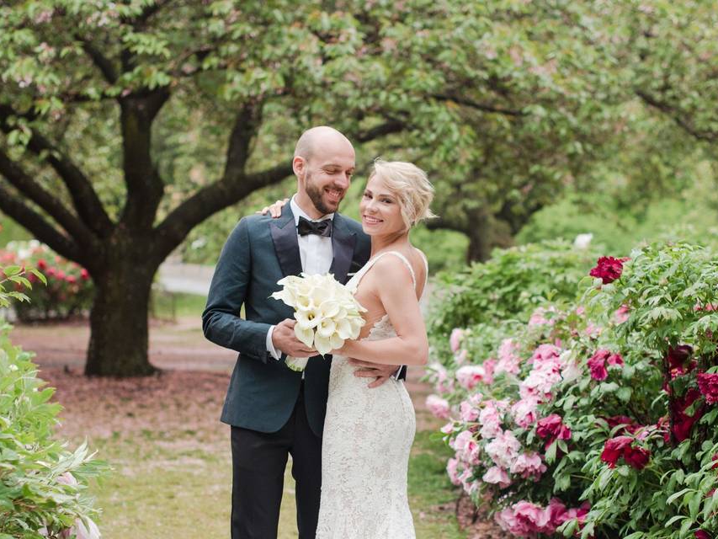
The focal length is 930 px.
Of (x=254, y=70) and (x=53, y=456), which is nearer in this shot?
(x=53, y=456)

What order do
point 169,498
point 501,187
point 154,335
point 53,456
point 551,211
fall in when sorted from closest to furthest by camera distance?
point 53,456 < point 169,498 < point 501,187 < point 154,335 < point 551,211

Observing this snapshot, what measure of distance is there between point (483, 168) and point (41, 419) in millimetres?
9282

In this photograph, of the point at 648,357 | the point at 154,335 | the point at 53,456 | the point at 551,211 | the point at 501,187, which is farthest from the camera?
the point at 551,211

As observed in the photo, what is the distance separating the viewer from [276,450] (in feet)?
12.2

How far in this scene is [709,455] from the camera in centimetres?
368

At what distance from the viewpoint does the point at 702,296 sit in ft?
12.7

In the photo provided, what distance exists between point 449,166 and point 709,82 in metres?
3.92

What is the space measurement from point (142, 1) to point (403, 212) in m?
5.60

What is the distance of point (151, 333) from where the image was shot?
2063 cm

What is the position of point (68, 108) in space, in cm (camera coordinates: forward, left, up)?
(1039, 323, 179)

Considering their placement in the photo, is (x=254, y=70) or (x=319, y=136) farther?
(x=254, y=70)

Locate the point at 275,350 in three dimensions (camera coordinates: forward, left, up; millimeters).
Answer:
(3528, 316, -308)

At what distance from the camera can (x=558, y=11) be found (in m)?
10.8

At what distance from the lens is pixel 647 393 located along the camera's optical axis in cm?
457

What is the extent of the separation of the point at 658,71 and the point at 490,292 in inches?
216

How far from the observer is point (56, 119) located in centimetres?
1109

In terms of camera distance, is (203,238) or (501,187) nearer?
(501,187)

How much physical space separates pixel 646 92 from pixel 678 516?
32.1ft

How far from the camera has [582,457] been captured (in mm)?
4555

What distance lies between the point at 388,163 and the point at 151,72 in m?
6.09

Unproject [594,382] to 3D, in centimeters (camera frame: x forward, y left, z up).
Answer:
(466, -119, -57)

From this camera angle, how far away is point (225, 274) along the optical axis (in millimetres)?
3729
